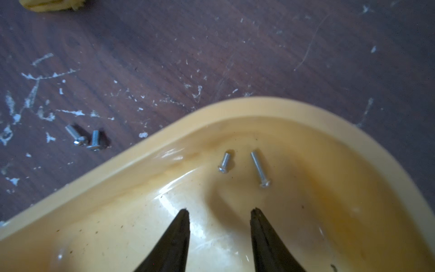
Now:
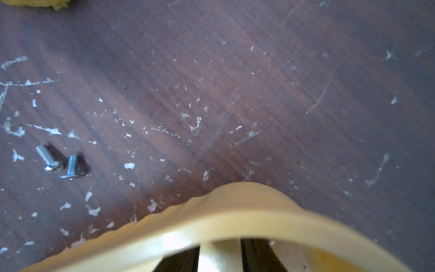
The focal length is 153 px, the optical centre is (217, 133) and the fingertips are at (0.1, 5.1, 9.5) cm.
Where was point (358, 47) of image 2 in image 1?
[337, 6]
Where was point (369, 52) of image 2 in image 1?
[347, 9]
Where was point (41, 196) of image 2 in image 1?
[71, 169]
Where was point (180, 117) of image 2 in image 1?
[183, 87]
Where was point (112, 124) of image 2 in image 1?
[126, 100]
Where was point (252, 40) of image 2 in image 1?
[241, 13]
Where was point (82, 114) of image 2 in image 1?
[100, 96]
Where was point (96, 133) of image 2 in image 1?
[113, 110]
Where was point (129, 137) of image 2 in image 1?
[141, 110]
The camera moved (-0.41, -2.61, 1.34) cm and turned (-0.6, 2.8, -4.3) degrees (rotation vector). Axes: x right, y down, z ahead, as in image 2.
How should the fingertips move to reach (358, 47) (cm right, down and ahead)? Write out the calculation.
Same point in image 1: (337, 6)
Lens distortion: small, but non-square pixels can throw off triangulation
Depth by eye ≈ 9.2 cm
Right of the camera ≈ 8.6 cm
Down from the camera ≈ -4.8 cm
Offset = (right, down, depth) - fingertips = (8.6, -4.8, 9.2) - (0.1, 5.1, 9.5) = (8.5, -9.9, -0.3) cm
Between the fingers? no
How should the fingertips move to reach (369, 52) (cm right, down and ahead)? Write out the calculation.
Same point in image 1: (347, 9)
Lens distortion: small, but non-square pixels can throw off triangulation
Depth by eye ≈ 9.1 cm
Right of the camera ≈ 9.2 cm
Down from the camera ≈ -4.5 cm
Offset = (right, down, depth) - fingertips = (9.2, -4.5, 9.1) - (0.1, 5.1, 9.5) = (9.1, -9.6, -0.4) cm
Between the fingers? no
